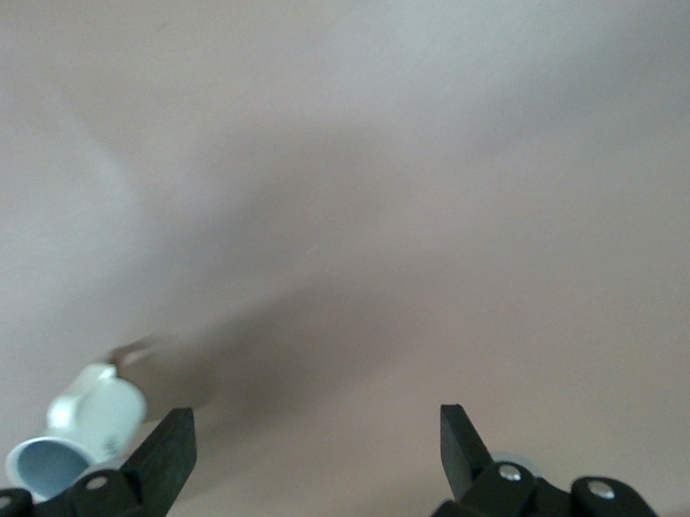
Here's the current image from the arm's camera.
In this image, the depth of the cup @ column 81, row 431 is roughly 0.381 m.
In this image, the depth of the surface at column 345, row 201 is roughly 0.386 m.
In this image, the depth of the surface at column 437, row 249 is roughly 0.403 m.
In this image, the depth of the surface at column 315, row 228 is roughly 0.395 m.
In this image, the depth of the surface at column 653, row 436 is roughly 0.487 m.
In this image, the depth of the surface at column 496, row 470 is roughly 0.106 m.
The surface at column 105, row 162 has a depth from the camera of 0.372 m.
